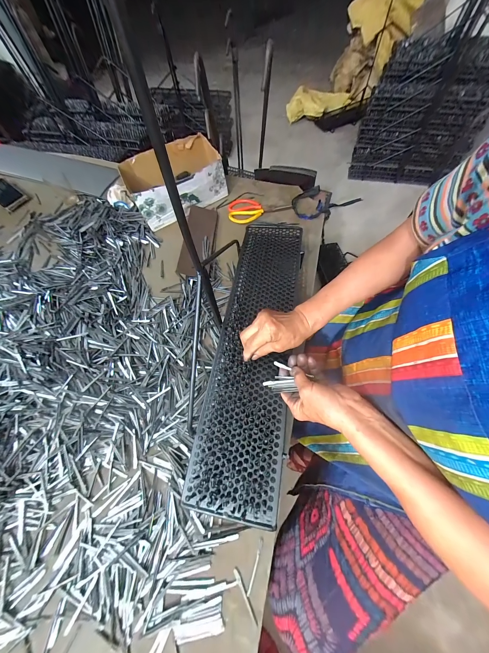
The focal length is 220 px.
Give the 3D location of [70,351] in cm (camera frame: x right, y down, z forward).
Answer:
(-39.5, 5.8, 50.2)

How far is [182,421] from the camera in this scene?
16.76 inches

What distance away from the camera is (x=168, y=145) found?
690 mm

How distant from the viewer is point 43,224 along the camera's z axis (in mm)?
729

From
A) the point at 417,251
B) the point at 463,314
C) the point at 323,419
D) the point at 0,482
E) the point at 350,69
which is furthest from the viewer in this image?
the point at 350,69

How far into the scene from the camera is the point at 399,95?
1065mm

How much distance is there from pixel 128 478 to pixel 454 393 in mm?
501

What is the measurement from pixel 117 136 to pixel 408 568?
1.654m

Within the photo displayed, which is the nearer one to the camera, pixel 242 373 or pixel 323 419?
pixel 323 419

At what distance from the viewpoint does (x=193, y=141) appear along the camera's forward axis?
0.703 m

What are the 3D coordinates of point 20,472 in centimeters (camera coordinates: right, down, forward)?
(-41.1, 26.8, 40.5)

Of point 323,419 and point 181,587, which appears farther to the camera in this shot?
point 181,587

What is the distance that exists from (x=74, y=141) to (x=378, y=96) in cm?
153.0

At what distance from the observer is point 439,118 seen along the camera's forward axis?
3.685ft

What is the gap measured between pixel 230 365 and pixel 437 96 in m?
1.654

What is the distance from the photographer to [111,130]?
3.396ft

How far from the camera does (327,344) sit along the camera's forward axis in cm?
47.1

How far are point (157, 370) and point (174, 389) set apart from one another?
0.216ft

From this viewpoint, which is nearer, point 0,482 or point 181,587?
point 181,587

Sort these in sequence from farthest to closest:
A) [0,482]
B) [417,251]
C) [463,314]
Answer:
[0,482]
[417,251]
[463,314]

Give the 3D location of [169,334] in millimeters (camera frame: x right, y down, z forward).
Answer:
(-177, 20, 517)

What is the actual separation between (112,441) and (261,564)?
0.326 meters

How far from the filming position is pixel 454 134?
3.767 ft
